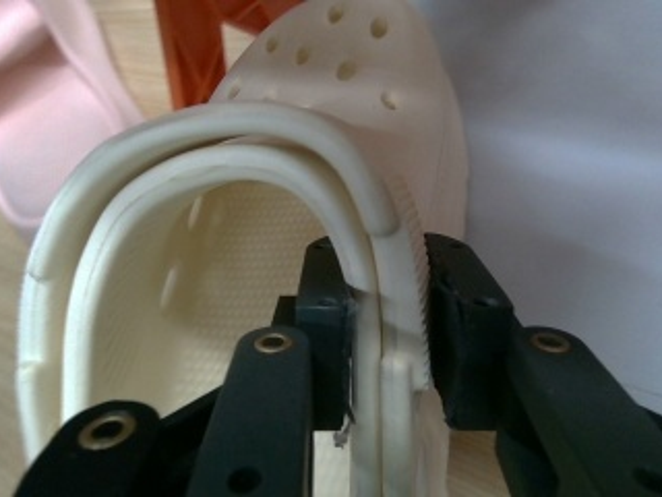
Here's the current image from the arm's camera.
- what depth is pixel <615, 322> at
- around 0.142 m
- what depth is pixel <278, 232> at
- around 0.164 m
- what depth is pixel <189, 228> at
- around 0.159 m
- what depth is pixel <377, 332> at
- around 0.081 m
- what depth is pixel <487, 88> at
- around 0.201 m
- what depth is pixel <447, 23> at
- around 0.228 m
